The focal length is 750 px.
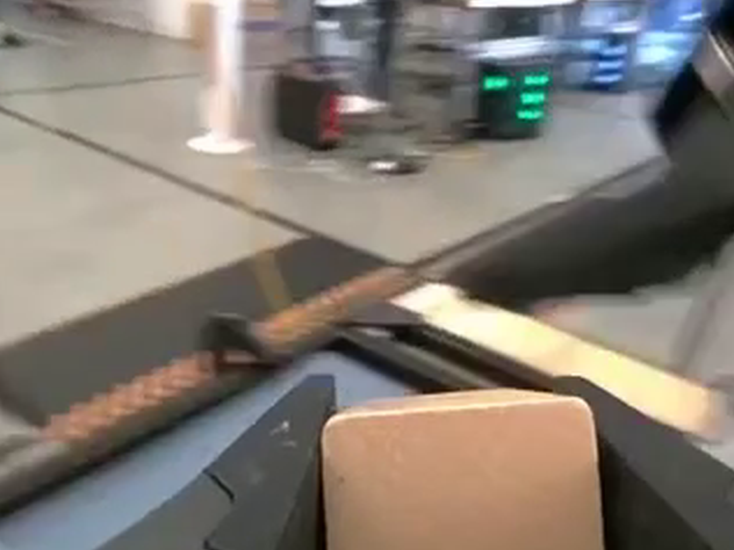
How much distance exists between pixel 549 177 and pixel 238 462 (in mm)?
3990

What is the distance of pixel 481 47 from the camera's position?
14.679ft

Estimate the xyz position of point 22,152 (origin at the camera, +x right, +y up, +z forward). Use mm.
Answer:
(-1688, 602, 3702)

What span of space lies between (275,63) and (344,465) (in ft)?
14.50

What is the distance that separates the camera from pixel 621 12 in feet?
16.02

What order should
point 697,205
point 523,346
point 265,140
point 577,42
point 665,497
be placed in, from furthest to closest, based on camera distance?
point 577,42 > point 265,140 > point 523,346 > point 697,205 > point 665,497

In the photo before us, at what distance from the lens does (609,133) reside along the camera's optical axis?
4.87 m

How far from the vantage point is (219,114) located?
155.82 inches

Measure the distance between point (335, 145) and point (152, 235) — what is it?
145.0 cm

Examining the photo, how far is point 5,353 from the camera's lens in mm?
2097

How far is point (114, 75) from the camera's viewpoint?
504.3cm

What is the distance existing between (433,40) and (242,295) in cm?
248.0

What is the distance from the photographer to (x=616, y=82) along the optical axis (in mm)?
5122

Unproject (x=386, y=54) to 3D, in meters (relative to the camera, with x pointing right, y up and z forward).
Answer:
(0.114, 1.251, 4.304)

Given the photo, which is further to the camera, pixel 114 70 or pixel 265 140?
pixel 114 70

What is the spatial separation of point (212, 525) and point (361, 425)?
2.6 centimetres

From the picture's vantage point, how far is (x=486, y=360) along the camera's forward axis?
599 millimetres

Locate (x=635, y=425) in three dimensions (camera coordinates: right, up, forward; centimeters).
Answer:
(3.1, -1.8, 8.6)

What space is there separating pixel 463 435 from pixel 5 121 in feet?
15.02

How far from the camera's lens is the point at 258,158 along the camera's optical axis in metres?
3.85

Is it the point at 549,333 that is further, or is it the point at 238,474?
the point at 549,333

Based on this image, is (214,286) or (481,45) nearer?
(214,286)

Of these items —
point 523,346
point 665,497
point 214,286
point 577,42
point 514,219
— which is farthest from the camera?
point 577,42
